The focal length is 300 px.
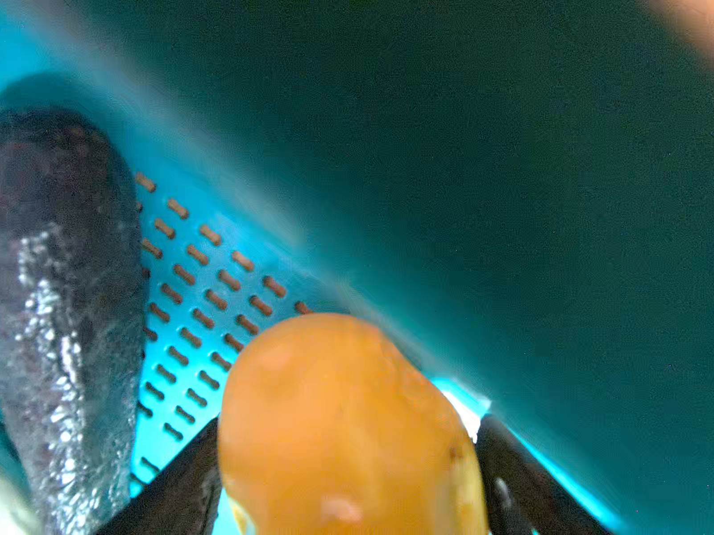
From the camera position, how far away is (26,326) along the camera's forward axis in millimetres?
81

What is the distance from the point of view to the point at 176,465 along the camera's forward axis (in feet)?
0.238

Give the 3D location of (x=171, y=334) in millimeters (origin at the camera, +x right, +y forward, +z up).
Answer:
(-74, 120, -25)

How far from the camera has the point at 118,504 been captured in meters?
0.114

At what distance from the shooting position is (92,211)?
0.266 feet

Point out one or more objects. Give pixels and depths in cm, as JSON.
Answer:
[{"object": "dark eggplant", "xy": [51, 277], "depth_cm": 8.0}]

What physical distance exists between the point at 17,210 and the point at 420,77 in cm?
12.1

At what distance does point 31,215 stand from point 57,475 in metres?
0.080

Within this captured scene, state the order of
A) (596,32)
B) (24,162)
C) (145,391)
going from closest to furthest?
(24,162) < (596,32) < (145,391)

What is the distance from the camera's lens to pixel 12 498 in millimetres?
107

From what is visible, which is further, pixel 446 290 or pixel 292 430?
pixel 446 290

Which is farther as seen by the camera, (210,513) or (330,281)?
(330,281)

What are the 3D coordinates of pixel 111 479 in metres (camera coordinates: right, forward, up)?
(-0.088, 0.109, -0.071)

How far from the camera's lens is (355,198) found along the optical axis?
0.110 meters

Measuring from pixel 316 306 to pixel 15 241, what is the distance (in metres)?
0.085

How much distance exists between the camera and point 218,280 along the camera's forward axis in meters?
0.116

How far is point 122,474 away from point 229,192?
106mm

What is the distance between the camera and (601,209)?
0.109m
